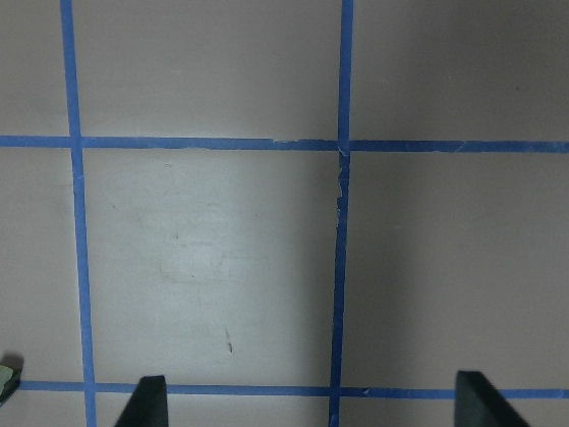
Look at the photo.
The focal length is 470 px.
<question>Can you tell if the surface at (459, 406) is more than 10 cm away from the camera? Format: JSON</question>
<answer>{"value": true}</answer>
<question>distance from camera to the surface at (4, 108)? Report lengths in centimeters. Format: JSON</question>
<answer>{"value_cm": 41.1}</answer>
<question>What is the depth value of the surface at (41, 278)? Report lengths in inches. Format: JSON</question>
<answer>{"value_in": 17.3}</answer>
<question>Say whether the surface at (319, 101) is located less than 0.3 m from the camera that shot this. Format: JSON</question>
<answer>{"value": false}</answer>
